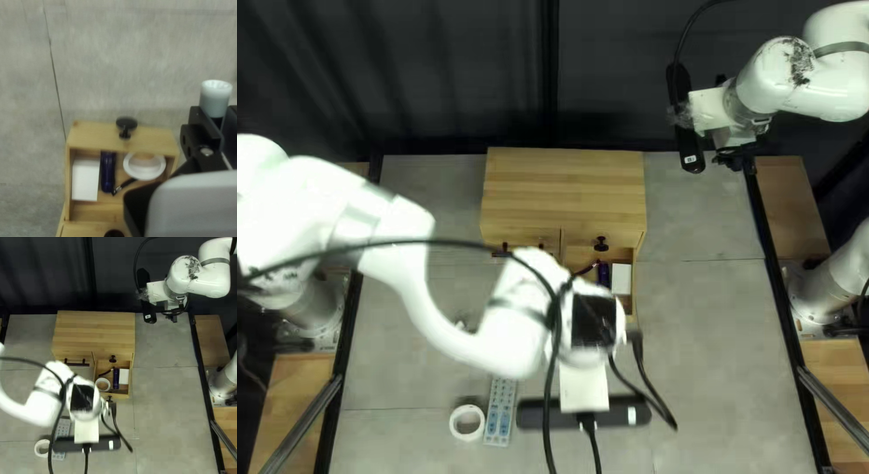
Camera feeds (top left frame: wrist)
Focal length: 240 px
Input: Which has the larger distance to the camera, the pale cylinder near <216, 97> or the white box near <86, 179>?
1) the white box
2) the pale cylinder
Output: 1) the white box
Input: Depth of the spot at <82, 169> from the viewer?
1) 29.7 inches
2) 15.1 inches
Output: 2) 15.1 inches
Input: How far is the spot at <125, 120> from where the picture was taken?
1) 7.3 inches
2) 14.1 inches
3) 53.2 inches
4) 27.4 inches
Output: 2) 14.1 inches
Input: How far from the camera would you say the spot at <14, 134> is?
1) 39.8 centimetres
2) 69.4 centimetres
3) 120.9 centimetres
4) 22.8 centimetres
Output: 1) 39.8 centimetres
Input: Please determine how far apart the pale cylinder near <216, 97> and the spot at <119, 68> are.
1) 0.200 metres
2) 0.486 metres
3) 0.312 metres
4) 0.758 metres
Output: 1) 0.200 metres
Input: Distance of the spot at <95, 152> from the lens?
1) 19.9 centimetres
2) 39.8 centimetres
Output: 2) 39.8 centimetres
